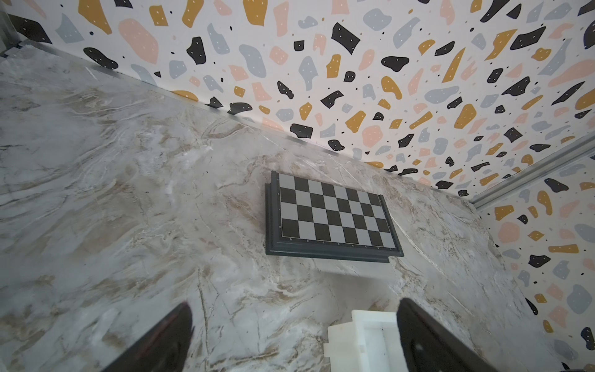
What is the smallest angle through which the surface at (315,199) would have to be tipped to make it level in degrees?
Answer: 0
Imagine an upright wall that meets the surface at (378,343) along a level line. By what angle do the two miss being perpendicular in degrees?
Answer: 4
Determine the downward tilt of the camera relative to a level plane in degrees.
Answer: 46
